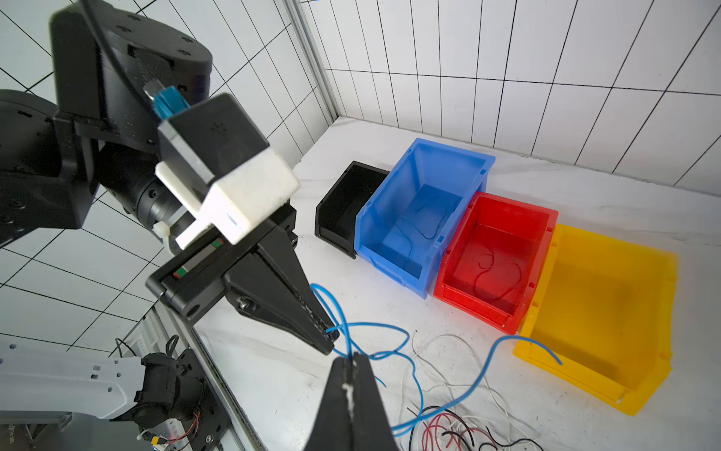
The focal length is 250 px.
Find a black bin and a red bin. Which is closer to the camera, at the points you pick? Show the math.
Black bin: at (338, 196), depth ≈ 58.0 cm
Red bin: at (515, 203), depth ≈ 40.2 cm
Comparison: 40.2 < 58.0
Answer: red bin
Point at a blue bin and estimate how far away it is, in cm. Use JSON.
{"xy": [453, 151], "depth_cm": 45.8}
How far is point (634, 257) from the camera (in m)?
0.32
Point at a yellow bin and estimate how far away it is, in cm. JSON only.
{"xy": [607, 242], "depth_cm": 33.0}
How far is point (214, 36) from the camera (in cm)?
56.7
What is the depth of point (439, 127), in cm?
65.7
